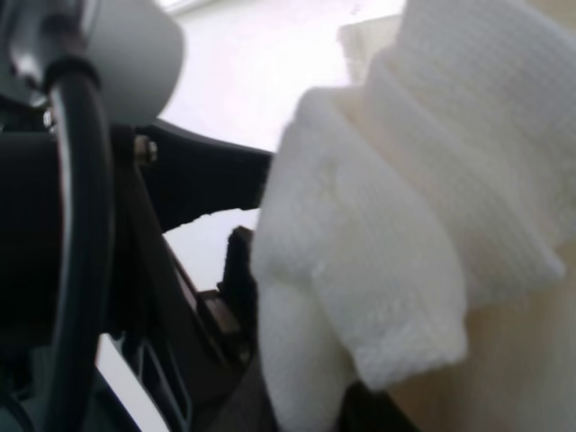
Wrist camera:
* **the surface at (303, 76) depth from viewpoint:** 22.9 cm
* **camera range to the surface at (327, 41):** 21.4 cm
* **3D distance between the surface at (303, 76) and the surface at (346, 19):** 3.3 cm
